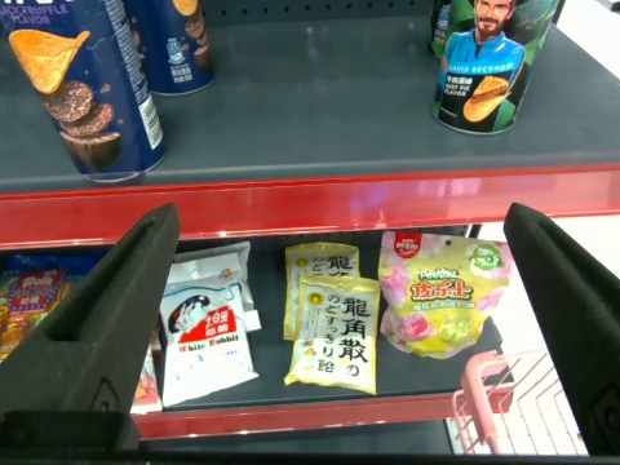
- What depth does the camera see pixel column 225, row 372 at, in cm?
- Pixel column 225, row 372 sits about 62.9cm away.
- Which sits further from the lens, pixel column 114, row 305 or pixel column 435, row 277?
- Probably pixel column 435, row 277.
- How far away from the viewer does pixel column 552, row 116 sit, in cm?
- Approximately 35.7cm.
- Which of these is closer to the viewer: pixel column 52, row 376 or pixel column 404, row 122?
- Closer: pixel column 52, row 376
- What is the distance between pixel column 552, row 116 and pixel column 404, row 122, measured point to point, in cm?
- 12.5cm or so.
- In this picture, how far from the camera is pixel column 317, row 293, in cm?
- Looks like 71.4cm.
